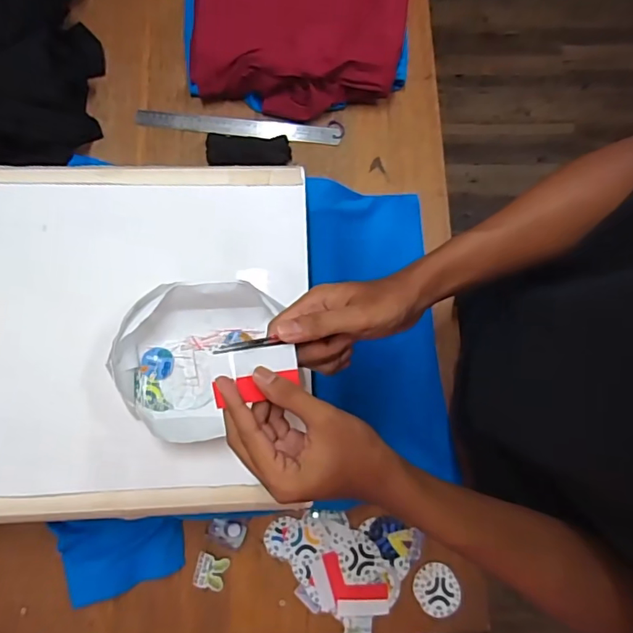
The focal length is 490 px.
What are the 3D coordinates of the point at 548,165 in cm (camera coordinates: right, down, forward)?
(78.9, -51.5, 166.6)

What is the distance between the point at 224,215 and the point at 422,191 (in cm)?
35.6

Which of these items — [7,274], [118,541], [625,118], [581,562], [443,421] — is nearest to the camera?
[581,562]

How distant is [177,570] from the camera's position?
2.136ft

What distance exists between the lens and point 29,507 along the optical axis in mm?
517

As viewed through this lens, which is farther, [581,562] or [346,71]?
[346,71]

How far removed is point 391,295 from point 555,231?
15.9 cm

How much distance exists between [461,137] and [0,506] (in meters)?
1.60

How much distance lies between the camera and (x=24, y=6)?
0.70m

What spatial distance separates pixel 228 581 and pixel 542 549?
1.458 feet

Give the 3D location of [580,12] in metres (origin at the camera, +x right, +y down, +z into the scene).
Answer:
(0.957, -1.102, 1.776)

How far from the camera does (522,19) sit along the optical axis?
1767 mm

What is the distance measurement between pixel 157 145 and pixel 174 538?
0.59 metres

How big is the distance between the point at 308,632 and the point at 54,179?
655mm

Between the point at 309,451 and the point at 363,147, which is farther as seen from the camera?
the point at 363,147

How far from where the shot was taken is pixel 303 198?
0.60m

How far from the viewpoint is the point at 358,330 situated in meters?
0.39

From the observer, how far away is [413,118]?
2.610 ft

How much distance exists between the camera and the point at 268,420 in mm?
395

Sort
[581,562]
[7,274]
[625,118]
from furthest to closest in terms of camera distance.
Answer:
[625,118], [7,274], [581,562]

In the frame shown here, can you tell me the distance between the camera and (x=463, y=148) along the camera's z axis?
163.4 centimetres

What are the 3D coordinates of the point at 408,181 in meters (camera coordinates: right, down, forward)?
(0.147, -0.217, 0.785)

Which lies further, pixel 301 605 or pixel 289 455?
pixel 301 605
